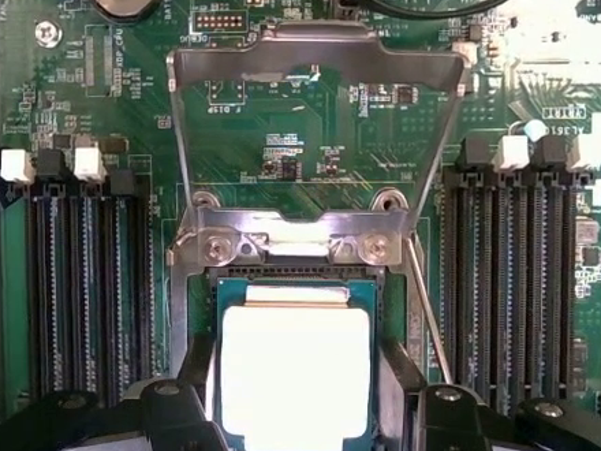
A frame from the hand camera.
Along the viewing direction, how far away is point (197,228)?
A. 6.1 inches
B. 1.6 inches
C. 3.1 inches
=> A
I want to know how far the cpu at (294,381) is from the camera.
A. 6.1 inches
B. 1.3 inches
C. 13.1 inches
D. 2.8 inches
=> A
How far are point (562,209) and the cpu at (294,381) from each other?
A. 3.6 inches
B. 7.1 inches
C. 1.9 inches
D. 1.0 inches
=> A
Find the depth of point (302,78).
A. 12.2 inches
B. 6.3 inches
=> B
